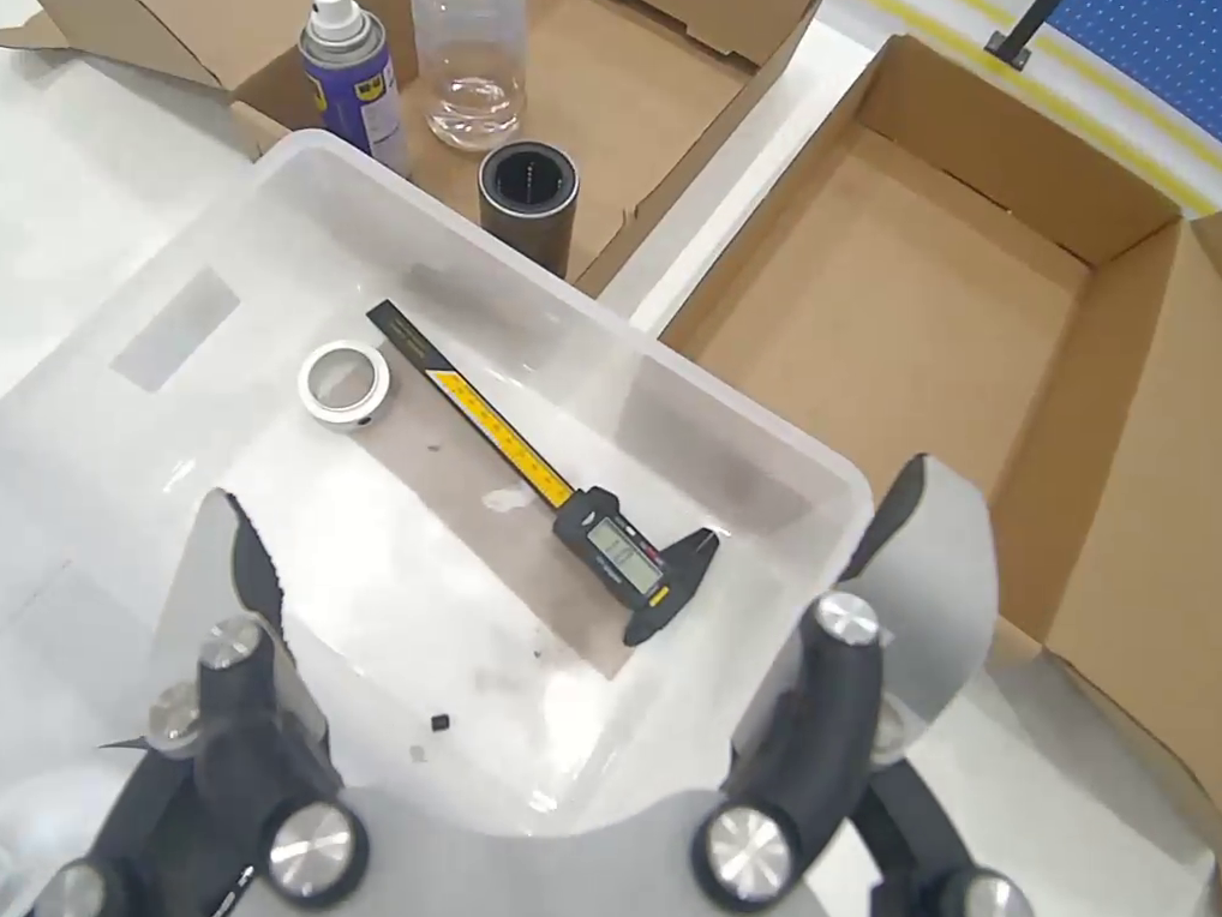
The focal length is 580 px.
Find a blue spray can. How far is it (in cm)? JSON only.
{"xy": [347, 64], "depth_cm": 27.3}
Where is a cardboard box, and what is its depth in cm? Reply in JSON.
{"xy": [663, 19], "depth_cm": 42.4}
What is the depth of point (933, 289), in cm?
36.6
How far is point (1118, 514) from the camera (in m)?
0.26
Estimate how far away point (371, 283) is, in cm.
33.9
